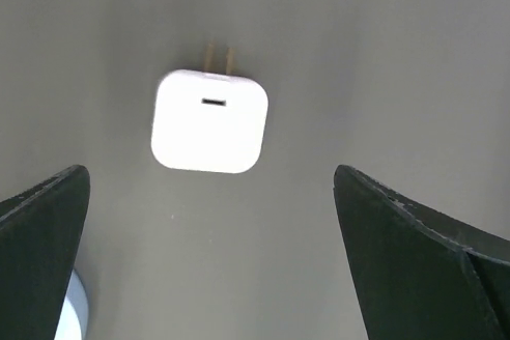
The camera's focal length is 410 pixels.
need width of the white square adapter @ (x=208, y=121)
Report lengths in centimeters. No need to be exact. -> 7 cm
